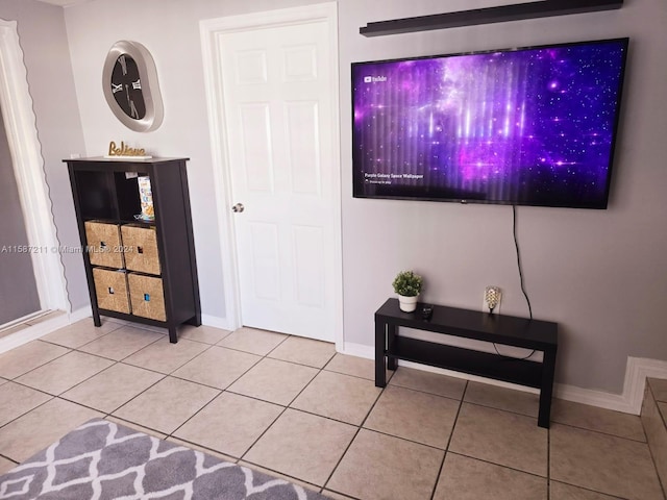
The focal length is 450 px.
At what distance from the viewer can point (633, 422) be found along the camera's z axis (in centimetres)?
225

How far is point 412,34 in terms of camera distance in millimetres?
2348

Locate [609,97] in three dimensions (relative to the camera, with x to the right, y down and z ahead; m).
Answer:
(1.19, -0.66, 1.95)

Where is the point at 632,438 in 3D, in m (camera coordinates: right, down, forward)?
(1.42, 0.89, 2.14)

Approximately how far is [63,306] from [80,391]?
1.23m

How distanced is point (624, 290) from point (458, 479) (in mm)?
1218

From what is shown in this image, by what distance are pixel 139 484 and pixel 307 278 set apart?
157 centimetres

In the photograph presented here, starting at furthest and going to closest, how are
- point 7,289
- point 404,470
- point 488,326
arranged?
point 7,289
point 488,326
point 404,470

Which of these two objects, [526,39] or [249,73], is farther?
[249,73]

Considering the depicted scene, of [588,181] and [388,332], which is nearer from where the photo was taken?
[588,181]

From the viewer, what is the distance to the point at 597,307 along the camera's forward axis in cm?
227

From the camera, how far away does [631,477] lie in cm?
191

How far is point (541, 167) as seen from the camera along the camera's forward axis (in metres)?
2.12

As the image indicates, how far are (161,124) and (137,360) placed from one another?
1.64 m

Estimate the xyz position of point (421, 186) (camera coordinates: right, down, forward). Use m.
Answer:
(0.47, -0.34, 2.41)

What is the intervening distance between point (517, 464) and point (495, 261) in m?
0.99

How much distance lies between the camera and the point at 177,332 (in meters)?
3.34

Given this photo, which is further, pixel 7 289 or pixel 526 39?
pixel 7 289

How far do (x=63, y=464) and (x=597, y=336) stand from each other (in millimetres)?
2656

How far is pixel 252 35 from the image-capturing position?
282cm

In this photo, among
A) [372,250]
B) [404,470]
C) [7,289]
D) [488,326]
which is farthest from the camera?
[7,289]

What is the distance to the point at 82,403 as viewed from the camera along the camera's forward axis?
2.52 metres

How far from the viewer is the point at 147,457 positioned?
2.09 meters
